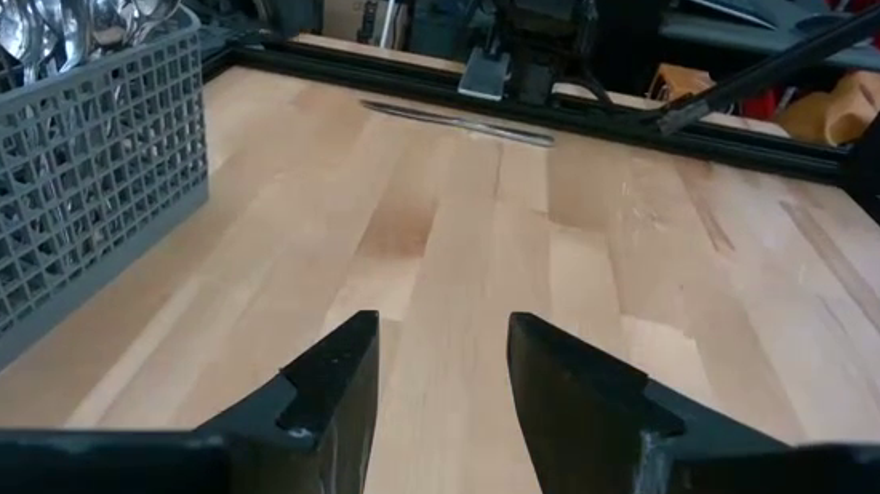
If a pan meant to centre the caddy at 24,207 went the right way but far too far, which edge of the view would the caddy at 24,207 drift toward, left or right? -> right
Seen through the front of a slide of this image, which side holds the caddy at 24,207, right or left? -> left
